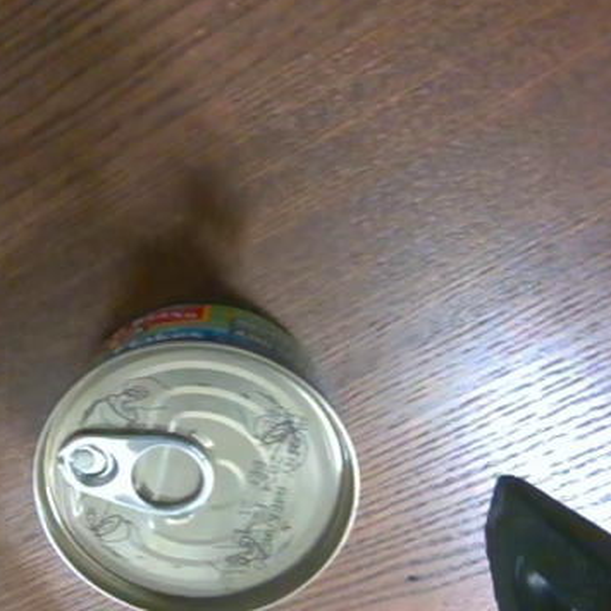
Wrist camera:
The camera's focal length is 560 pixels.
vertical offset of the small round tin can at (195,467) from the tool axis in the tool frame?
It's 2.1 centimeters down in the gripper's frame.

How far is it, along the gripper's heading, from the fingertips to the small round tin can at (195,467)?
3.3 centimeters along the approach axis.

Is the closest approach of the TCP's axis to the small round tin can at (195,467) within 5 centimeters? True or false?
True.

